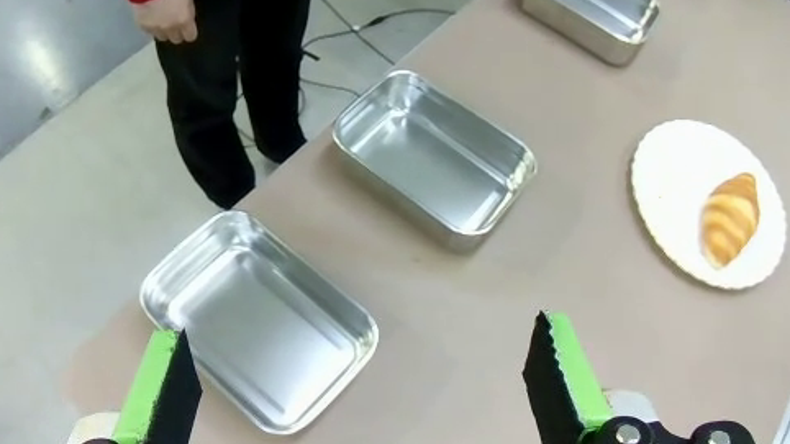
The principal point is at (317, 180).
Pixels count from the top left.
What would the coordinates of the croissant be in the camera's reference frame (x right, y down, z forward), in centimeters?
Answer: (44.7, 3.0, 53.6)
